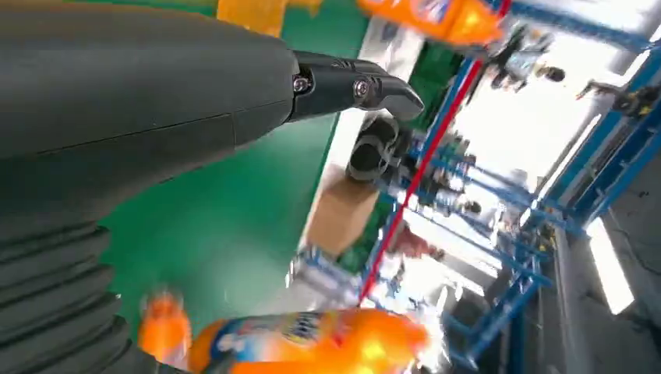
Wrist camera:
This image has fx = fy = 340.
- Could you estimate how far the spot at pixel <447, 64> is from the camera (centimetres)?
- 239.4 centimetres.
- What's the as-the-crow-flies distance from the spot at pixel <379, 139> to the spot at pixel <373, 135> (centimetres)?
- 2.3 centimetres.
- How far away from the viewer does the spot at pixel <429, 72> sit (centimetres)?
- 239.5 centimetres.
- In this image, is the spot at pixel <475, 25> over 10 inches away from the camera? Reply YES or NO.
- YES.
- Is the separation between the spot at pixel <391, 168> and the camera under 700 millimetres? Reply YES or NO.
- NO.
